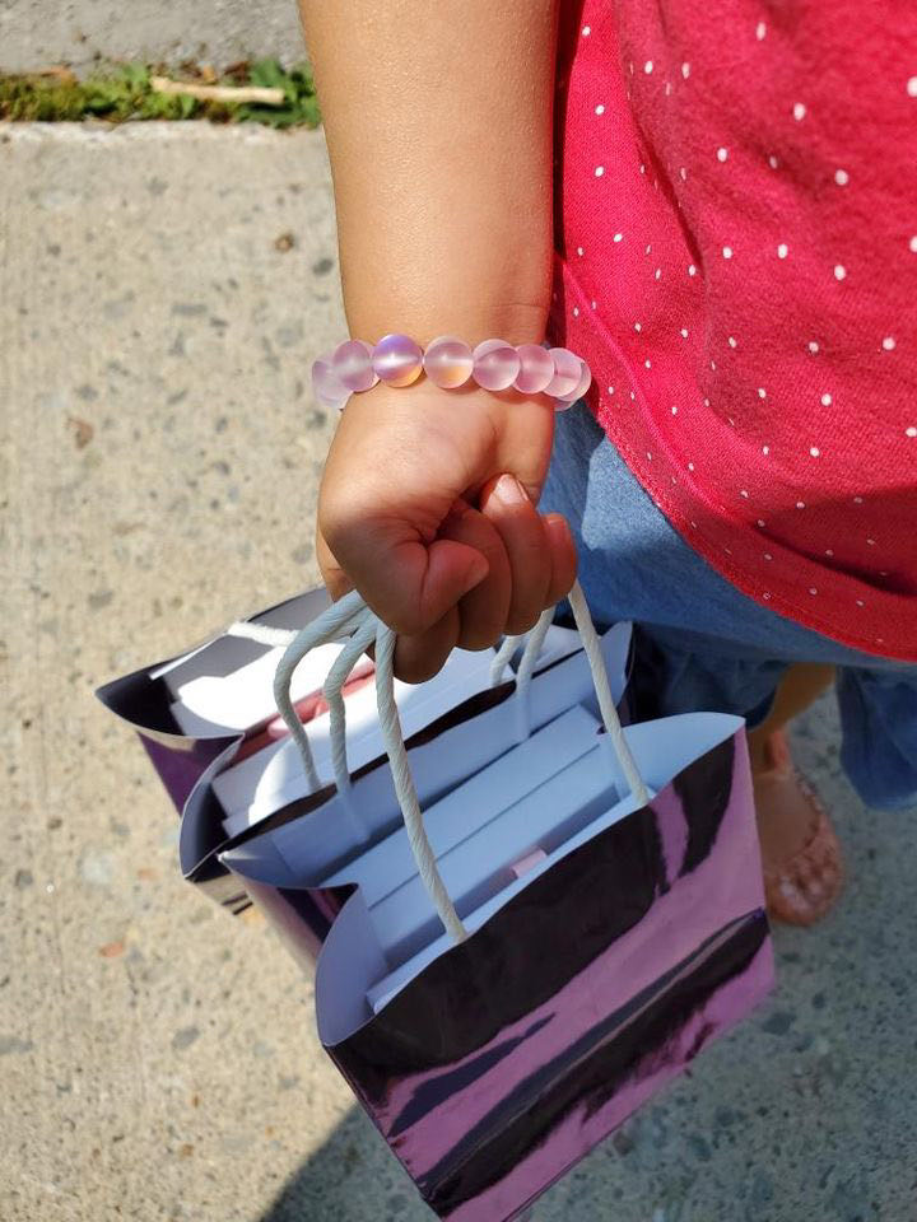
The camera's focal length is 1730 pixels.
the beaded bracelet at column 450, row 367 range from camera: 38.3 centimeters
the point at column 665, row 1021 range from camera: 49.0 centimeters
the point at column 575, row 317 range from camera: 40.9 centimeters
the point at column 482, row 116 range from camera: 38.0 centimeters
